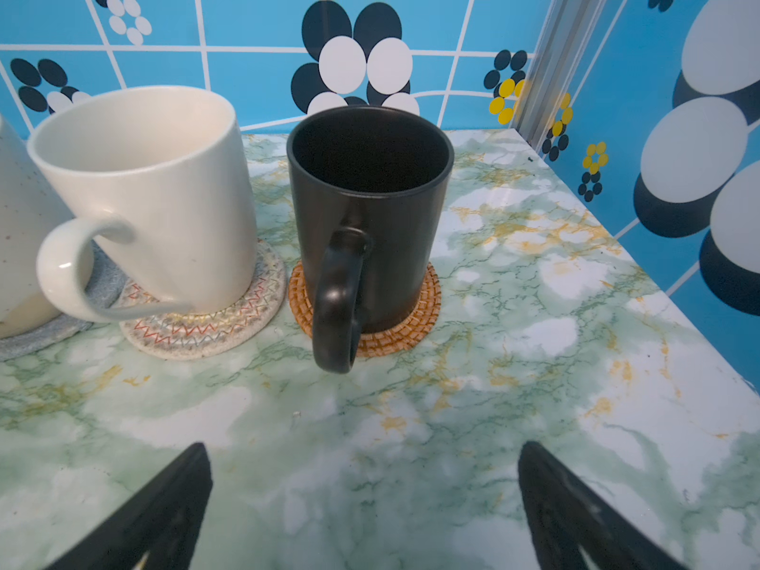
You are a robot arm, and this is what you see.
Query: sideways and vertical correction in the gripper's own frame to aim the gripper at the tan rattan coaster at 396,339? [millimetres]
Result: To center the tan rattan coaster at 396,339 on the tool axis, the gripper moves 25 millimetres to the right and 33 millimetres down.
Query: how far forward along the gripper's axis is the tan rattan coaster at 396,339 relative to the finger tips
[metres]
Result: 0.10 metres forward.
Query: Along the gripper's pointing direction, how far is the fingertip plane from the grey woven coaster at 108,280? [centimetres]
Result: 13 centimetres.
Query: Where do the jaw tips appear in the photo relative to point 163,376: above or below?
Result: The jaw tips appear below point 163,376 in the photo.
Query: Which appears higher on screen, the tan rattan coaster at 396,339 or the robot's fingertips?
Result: In the photo, the tan rattan coaster at 396,339 appears higher than the robot's fingertips.
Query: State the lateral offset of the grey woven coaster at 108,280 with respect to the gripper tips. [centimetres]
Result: Roughly 17 centimetres to the left for the grey woven coaster at 108,280.
